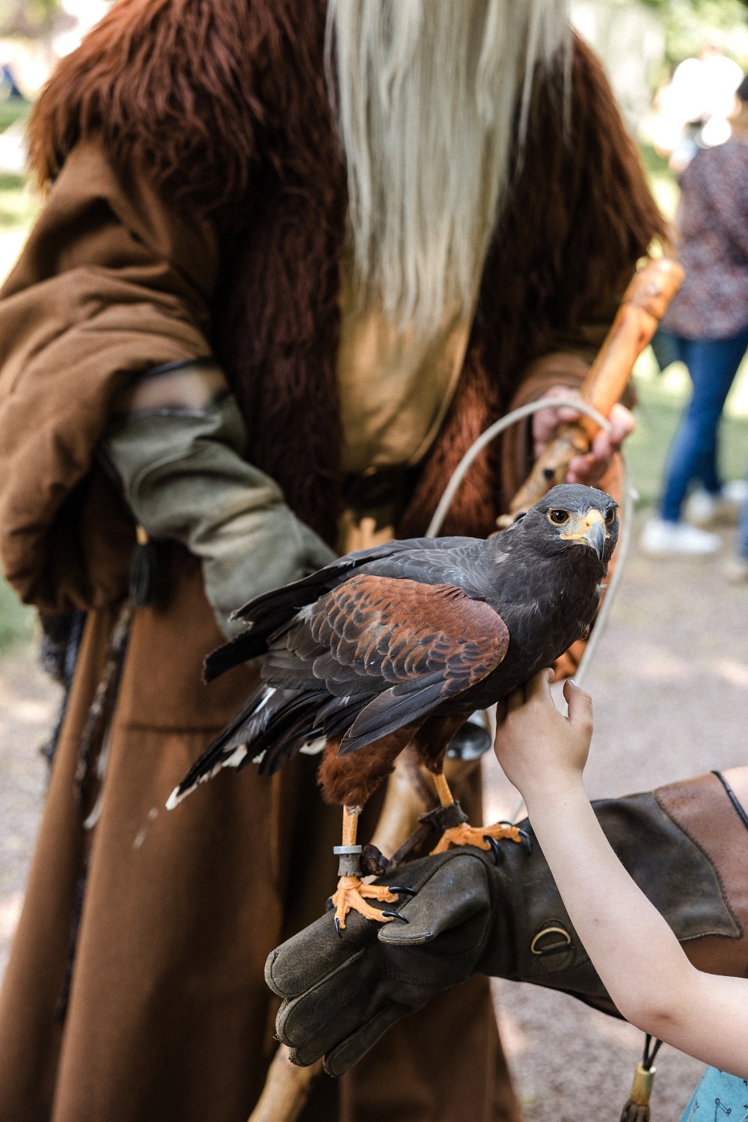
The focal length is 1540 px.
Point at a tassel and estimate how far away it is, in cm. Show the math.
Location: (143, 571)
Opposite edges: (141, 607), (143, 527)
Size in pixels = √((143 - 141)² + (607 - 527)²) = 80 px
Real size ≈ 8.4 cm
Distance = focal length · real size / size in pixels = 1540 · 8.4 / 80 = 161.7 cm
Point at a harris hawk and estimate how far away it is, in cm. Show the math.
Location: (409, 659)
Opposite edges: (170, 807), (615, 504)
Size in pixels = √((615 - 170)² + (807 - 504)²) = 538 px
Real size ≈ 43.3 cm
Distance = focal length · real size / size in pixels = 1540 · 43.3 / 538 = 123.9 cm
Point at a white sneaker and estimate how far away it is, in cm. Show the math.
Location: (678, 540)
Opposite edges: (642, 535), (721, 544)
Size in pixels = √((721 - 642)² + (544 - 535)²) = 80 px
Real size ≈ 23.5 cm
Distance = focal length · real size / size in pixels = 1540 · 23.5 / 80 = 452.4 cm
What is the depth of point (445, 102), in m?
1.610
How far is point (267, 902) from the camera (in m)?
1.696
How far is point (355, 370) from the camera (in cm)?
169.9
